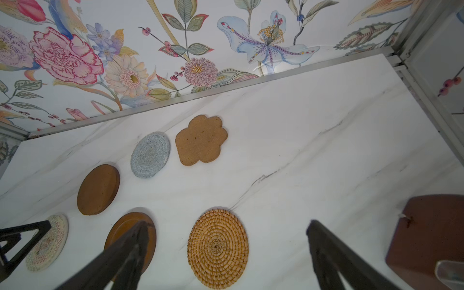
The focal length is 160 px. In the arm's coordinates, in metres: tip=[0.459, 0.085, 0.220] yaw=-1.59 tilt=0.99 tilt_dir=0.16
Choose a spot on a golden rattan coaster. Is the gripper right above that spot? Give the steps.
Golden rattan coaster: at (218, 240)
Going straight down, the gripper lands at: (259, 233)
Offset right in the picture ≈ -0.071 m
Offset up in the picture ≈ -0.009 m
Picture right, in the arm's axes = (cos(yaw), sin(yaw)) = (cos(-1.59), sin(-1.59)) = (-0.019, -1.000)
Picture up, in the arm's axes = (-sin(yaw), cos(yaw)) = (1.000, -0.019)
Move = offset right × picture right + offset up × picture up = -0.071 × (-0.019, -1.000) + (-0.009) × (1.000, -0.019) = (-0.008, 0.071) m
Goal = tip + move = (0.459, 0.085) + (-0.008, 0.071) = (0.451, 0.156) m
Length of the move = √((-0.008)² + 0.071²) = 0.071 m
Lined up (within 0.02 m)? 0.071 ≥ 0.02, so no
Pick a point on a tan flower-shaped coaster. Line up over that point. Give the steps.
Tan flower-shaped coaster: at (200, 139)
Going straight down, the gripper lands at: (259, 233)
Offset right in the picture ≈ -0.115 m
Offset up in the picture ≈ 0.174 m
Picture right, in the arm's axes = (cos(yaw), sin(yaw)) = (cos(-1.59), sin(-1.59)) = (-0.019, -1.000)
Picture up, in the arm's axes = (-sin(yaw), cos(yaw)) = (1.000, -0.019)
Move = offset right × picture right + offset up × picture up = -0.115 × (-0.019, -1.000) + 0.174 × (1.000, -0.019) = (0.176, 0.112) m
Goal = tip + move = (0.459, 0.085) + (0.176, 0.112) = (0.635, 0.197) m
Length of the move = √(0.176² + 0.112²) = 0.209 m
Lined up already (within 0.02 m)? 0.209 ≥ 0.02, so no
